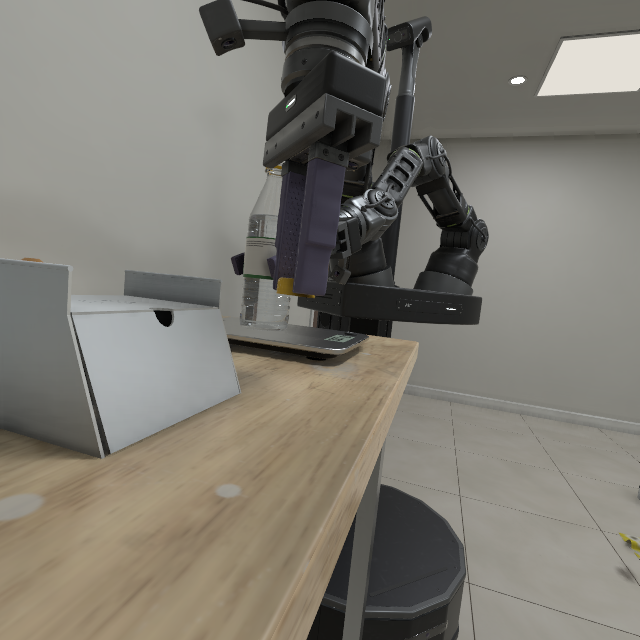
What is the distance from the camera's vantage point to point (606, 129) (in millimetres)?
2996

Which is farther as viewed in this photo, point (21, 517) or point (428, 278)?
point (428, 278)

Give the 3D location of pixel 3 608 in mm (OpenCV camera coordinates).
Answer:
(-70, 64, 82)

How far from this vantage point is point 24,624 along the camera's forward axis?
7.9 cm

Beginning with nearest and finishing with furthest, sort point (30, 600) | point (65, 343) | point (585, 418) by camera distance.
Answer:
point (30, 600), point (65, 343), point (585, 418)

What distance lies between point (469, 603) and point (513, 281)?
2.789 metres

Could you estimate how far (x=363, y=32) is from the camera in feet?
0.875

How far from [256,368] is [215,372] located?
0.101m

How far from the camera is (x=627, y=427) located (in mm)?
3123

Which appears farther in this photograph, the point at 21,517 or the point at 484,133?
the point at 484,133

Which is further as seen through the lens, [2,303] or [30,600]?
[2,303]

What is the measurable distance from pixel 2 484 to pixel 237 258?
1.226ft

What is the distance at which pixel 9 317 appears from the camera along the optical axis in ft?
0.532

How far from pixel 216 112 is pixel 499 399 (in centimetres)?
328.5

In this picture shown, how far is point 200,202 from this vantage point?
4.030 feet

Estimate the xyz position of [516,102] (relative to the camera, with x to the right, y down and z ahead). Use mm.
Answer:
(1444, -1599, 2733)

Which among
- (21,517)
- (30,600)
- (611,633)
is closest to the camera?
(30,600)

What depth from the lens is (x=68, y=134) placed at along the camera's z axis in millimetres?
788

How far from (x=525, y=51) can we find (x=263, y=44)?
1.662 m

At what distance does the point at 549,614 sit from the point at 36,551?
160.8cm

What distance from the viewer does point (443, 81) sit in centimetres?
256.2

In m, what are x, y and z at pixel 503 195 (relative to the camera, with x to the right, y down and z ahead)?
(1.644, -1.115, 3.331)

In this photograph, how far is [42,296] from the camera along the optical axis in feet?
0.510
